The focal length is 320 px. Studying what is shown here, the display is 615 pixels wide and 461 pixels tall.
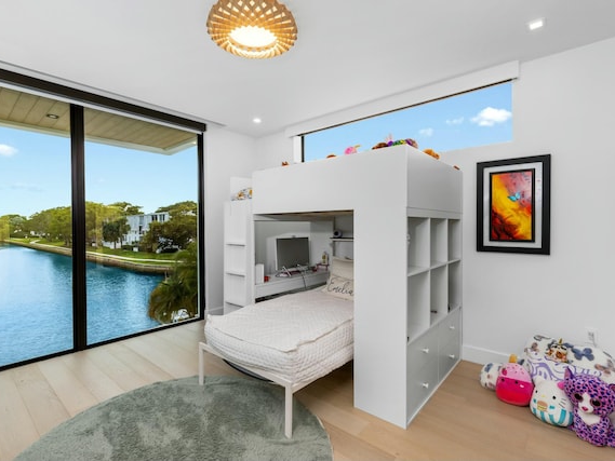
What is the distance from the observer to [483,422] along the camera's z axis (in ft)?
6.92

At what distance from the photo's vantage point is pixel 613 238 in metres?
2.39

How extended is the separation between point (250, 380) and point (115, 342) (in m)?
1.84

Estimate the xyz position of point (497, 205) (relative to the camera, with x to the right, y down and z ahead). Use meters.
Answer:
(1.68, -0.22, 2.85)

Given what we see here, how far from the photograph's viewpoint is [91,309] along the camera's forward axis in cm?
331

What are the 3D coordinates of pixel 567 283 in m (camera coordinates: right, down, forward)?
(2.07, 0.42, 2.57)

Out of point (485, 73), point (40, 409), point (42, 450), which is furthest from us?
point (485, 73)

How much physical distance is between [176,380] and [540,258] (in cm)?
319

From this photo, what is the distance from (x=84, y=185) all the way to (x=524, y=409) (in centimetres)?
433

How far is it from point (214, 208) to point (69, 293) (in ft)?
6.16

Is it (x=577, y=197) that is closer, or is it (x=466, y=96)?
(x=577, y=197)

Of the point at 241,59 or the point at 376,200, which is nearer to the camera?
the point at 376,200

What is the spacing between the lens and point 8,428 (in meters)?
1.99

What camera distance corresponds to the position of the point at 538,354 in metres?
2.43

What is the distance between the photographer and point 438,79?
2.96m

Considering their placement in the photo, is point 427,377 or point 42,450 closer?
point 42,450

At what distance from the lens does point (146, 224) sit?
3752mm

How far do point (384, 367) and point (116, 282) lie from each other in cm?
303

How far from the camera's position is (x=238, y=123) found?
4.17 meters

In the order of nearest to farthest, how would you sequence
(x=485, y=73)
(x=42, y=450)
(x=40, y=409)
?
(x=42, y=450) < (x=40, y=409) < (x=485, y=73)

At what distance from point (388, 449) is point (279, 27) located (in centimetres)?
254

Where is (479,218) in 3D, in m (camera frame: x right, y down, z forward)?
(1.58, -0.11, 2.95)

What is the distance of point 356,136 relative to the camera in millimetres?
3834
